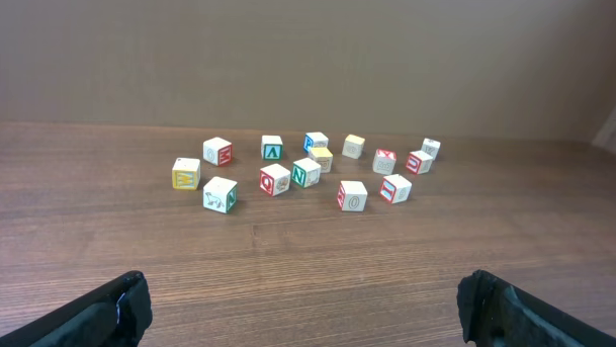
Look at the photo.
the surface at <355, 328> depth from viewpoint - 285 mm
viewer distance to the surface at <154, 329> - 258 mm
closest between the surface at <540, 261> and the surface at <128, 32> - the surface at <540, 261>
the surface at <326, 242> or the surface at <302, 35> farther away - the surface at <302, 35>
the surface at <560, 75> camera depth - 752 mm
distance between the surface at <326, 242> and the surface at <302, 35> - 367 mm
